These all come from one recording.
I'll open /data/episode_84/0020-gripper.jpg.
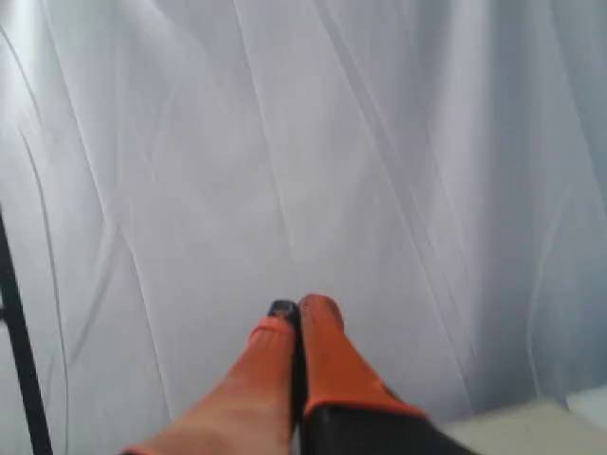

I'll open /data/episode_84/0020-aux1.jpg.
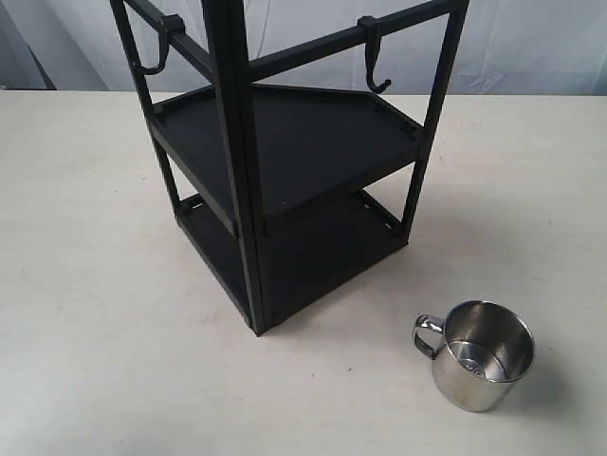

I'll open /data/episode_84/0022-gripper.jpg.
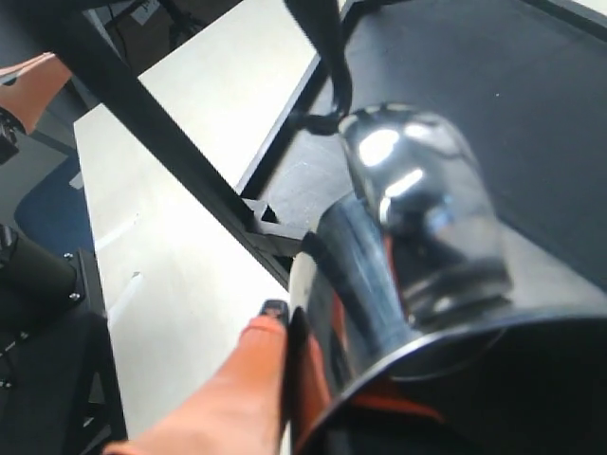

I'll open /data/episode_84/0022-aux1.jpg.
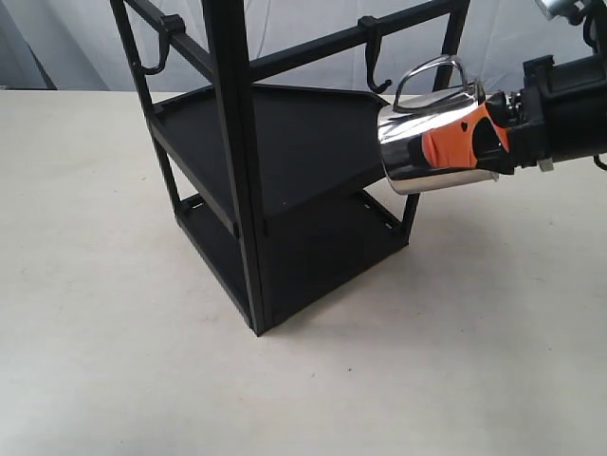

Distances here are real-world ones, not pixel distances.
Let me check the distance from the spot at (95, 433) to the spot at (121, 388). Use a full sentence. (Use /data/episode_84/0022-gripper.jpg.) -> The spot at (95, 433) and the spot at (121, 388) sit about 5.2cm from each other.
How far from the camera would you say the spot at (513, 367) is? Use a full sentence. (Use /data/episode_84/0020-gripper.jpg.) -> The z-distance from the camera to the spot at (513, 367) is 70.2cm.
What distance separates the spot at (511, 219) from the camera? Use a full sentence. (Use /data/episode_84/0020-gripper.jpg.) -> The distance between the lens and the spot at (511, 219) is 68.6cm.
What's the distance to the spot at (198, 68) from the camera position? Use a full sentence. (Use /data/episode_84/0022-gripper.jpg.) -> Along the camera's viewing axis, the spot at (198, 68) is 83.9cm out.
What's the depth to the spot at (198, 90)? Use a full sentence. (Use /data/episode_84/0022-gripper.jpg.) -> The distance from the camera to the spot at (198, 90) is 78.8cm.
